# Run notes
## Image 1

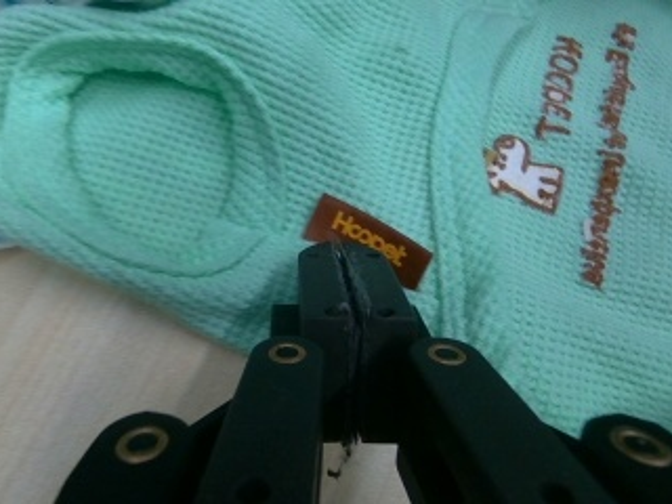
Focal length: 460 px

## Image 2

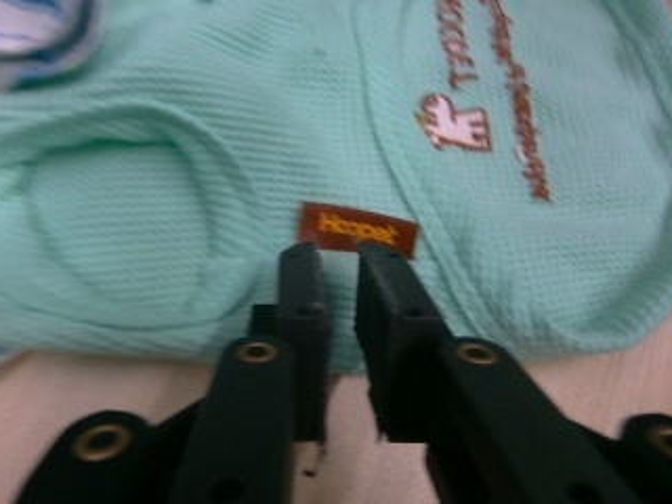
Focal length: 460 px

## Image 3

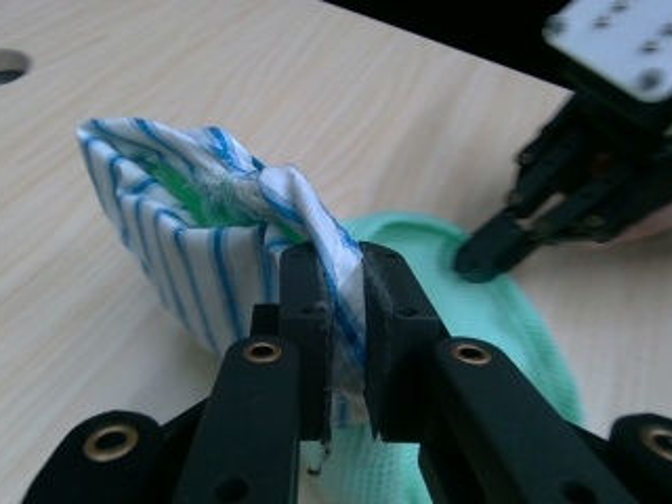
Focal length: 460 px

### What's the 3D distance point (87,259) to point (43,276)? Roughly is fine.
~22 millimeters

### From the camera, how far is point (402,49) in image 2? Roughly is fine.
Approximately 153 millimeters.

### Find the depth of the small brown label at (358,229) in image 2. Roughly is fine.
Roughly 109 millimeters from the viewpoint.

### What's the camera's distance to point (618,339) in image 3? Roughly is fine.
About 259 millimeters from the camera.

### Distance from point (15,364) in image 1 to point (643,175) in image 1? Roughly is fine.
About 178 millimeters.

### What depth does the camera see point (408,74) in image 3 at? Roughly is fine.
It's about 380 millimeters away.

